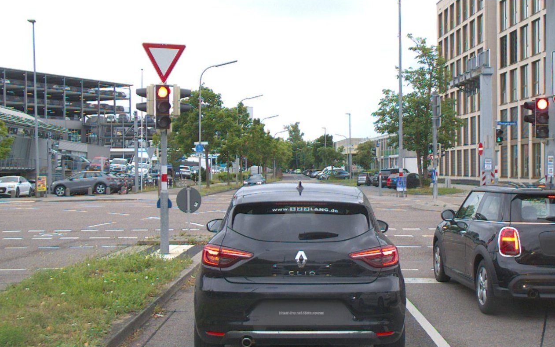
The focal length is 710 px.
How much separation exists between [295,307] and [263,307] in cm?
24

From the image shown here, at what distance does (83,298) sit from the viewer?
7.92 m

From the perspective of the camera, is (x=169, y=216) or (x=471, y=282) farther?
(x=169, y=216)

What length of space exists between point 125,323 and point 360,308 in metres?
2.64

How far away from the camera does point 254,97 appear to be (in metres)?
76.8

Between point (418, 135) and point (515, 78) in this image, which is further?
point (515, 78)

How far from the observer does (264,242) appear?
5454 millimetres

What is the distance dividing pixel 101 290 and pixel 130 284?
57 centimetres

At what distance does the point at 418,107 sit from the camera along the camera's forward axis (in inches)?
2253

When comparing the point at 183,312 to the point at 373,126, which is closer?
the point at 183,312

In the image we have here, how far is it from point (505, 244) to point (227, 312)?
364cm

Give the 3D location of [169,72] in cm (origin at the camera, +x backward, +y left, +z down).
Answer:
(-1383, 209, -186)

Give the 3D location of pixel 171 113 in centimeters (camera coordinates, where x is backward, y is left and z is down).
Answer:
(-6693, 991, -534)

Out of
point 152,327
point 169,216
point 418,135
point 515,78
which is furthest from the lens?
point 515,78

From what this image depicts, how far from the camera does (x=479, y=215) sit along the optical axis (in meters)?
8.41

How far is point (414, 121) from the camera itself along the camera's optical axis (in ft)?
187

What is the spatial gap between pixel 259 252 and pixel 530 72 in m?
63.5

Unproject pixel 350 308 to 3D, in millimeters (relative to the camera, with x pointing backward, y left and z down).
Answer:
(-5248, -544, 956)

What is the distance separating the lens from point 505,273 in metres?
7.67

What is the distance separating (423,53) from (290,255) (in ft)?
175

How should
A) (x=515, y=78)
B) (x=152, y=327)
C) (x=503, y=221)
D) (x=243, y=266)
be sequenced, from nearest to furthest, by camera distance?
(x=243, y=266) < (x=152, y=327) < (x=503, y=221) < (x=515, y=78)

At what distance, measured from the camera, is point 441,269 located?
10437 millimetres

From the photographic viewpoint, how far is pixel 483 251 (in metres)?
7.74
